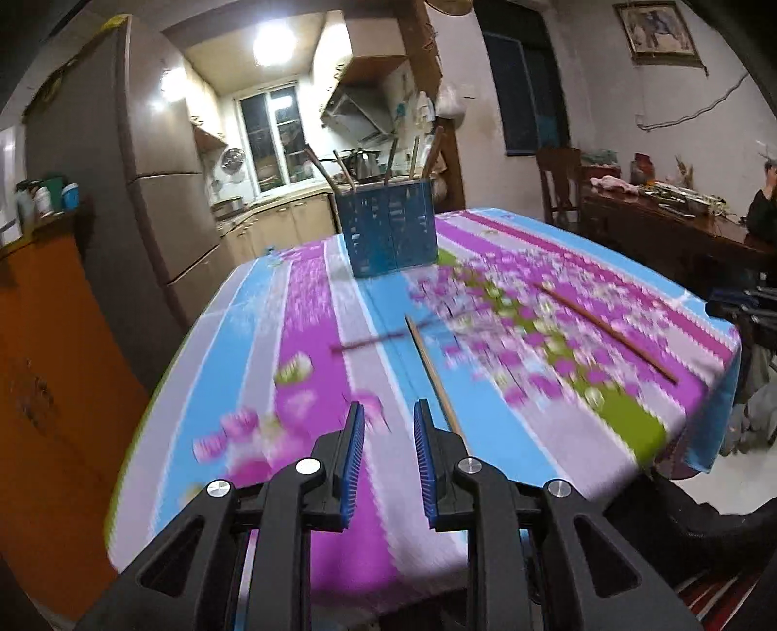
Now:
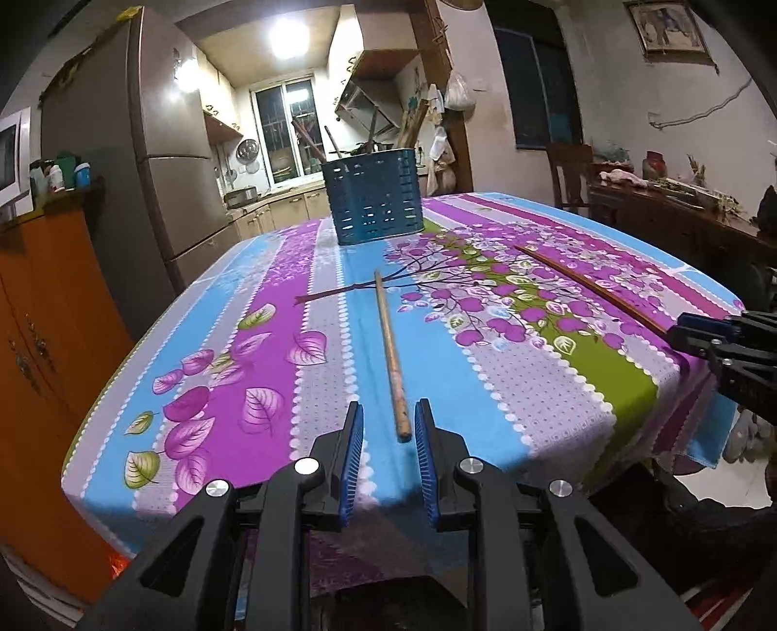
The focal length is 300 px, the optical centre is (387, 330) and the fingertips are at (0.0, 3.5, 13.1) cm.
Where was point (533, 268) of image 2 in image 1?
[555, 310]
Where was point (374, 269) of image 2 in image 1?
[403, 313]
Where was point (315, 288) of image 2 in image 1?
[346, 335]
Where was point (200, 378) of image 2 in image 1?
[251, 444]
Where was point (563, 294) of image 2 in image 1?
[586, 340]
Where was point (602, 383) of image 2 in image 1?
[626, 432]
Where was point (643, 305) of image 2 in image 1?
[653, 348]
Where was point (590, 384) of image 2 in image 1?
[617, 435]
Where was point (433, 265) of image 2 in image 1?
[462, 309]
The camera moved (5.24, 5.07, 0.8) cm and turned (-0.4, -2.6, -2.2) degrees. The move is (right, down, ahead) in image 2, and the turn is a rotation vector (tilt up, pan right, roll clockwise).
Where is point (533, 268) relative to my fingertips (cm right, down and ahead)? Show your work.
In image 1: (555, 310)
Lens distortion: too large to triangulate
Depth ≈ 29.5 cm
Right of the camera ≈ 16.0 cm
Down from the camera ≈ -6.9 cm
From the fingertips = (right, down, depth) - fingertips = (16.0, -6.9, 29.5) - (0.0, 3.5, 13.1) = (16.0, -10.4, 16.4) cm
Between the fingers? no
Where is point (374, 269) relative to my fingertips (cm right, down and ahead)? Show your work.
In image 1: (403, 313)
Lens distortion: small
Corrected for the turn = (403, 313) rotated by (0.4, 2.6, 2.2) degrees = (417, 312)
Disparity in x = 417 - 374 = 43 px
Pixels from centre = 417 - 387 = 30 px
Depth = (focal length × move right - pixels from centre × move ahead) / disparity = (300 × 5.24 - 30 × 0.8) / 43 = (1572 - 24) / 43 = 1548 / 43 = 36.0 cm
Right of the camera ≈ -1.6 cm
Down from the camera ≈ -7.5 cm
From the fingertips = (right, down, depth) - fingertips = (-1.6, -7.5, 36.0) - (0.0, 3.5, 13.1) = (-1.6, -11.0, 22.9) cm
Between the fingers? no
